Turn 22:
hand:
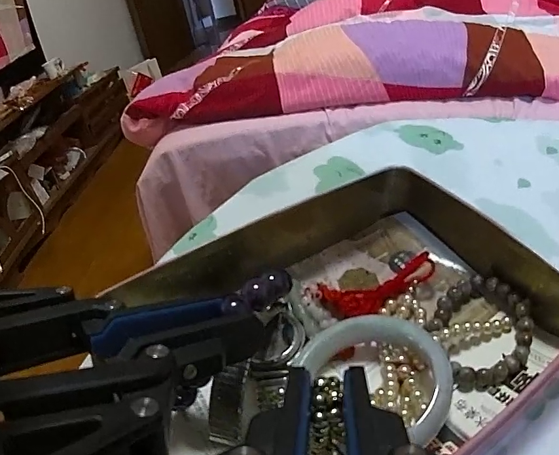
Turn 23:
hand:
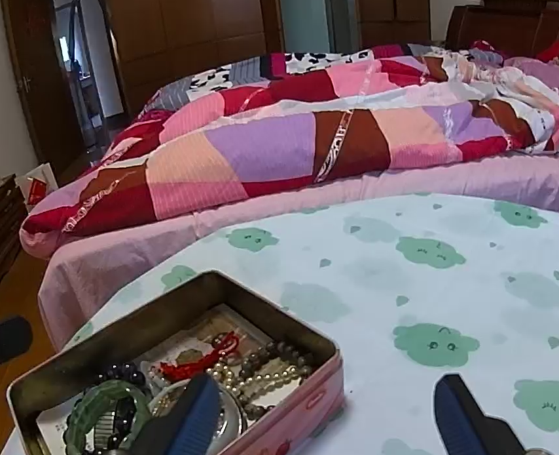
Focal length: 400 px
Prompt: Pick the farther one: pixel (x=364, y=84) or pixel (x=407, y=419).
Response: The farther one is pixel (x=364, y=84).

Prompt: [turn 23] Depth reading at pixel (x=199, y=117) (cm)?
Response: The camera is 110.9 cm from pixel (x=199, y=117).

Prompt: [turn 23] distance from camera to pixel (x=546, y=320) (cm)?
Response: Depth: 26.6 cm.

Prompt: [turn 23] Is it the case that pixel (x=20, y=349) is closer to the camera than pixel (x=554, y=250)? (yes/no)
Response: Yes

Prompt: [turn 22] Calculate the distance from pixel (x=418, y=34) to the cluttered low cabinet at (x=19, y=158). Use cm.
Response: About 153.8 cm, straight-line.

